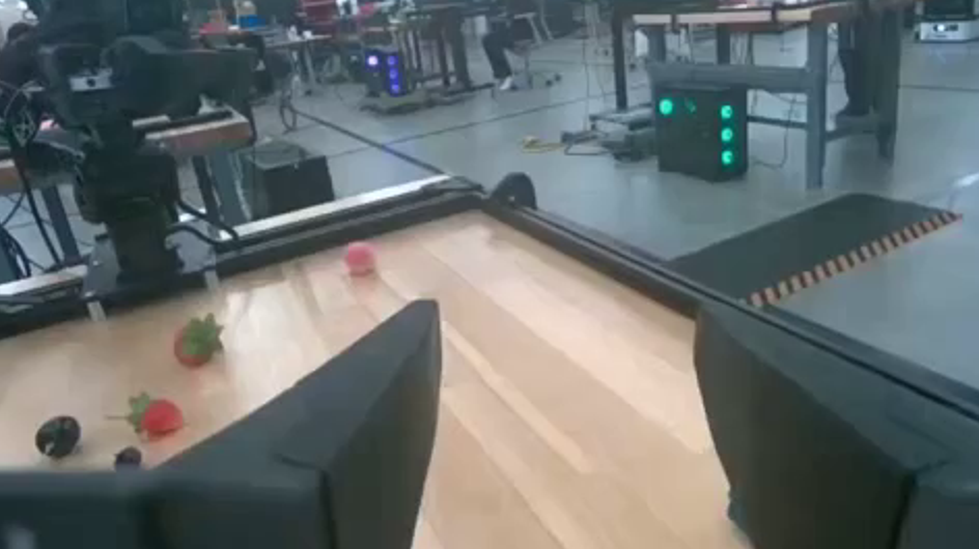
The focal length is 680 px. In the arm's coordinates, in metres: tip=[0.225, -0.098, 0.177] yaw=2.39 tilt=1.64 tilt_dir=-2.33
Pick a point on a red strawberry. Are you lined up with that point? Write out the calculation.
Red strawberry: pixel (156, 415)
Spot straight below the gripper: below the image
Error right in the image ≈ -0.274 m
Error up in the image ≈ 0.294 m
Image right, in the arm's axes = (cos(yaw), sin(yaw)) = (cos(2.39), sin(2.39)) = (-0.731, 0.683)
Image up, in the arm's axes = (-sin(yaw), cos(yaw)) = (-0.683, -0.731)
Move = error right × image right + error up × image up = -0.274 × (-0.731, 0.683) + 0.294 × (-0.683, -0.731) = (-0.001, -0.402) m
Target = tip + move = (0.225, -0.098) + (-0.001, -0.402) = (0.224, -0.500) m
Length of the move = √((-0.001)² + (-0.402)²) = 0.402 m
Lined up (within 0.02 m)? 0.402 ≥ 0.02, so no
